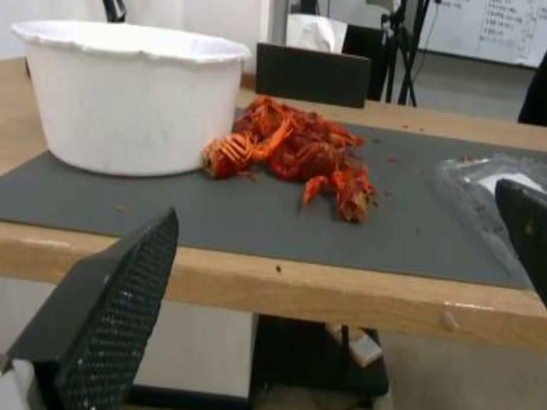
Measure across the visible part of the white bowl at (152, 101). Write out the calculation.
True size ≈ 18.2 cm
Edge pixels: (35, 92), (233, 108)
Size in the image = sqrt((233 - 35)^2 + (108 - 92)^2) = 199 px
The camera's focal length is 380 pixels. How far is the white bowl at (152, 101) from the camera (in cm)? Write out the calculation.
Depth = focal length * true size / size in the image = 380 * 18.2 / 199 = 34.8 cm
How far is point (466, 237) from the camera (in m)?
0.343
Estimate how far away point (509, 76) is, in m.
2.808
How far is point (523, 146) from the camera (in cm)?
69.2
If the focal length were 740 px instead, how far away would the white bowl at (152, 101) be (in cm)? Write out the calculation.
Depth = focal length * true size / size in the image = 740 * 18.2 / 199 = 67.7 cm
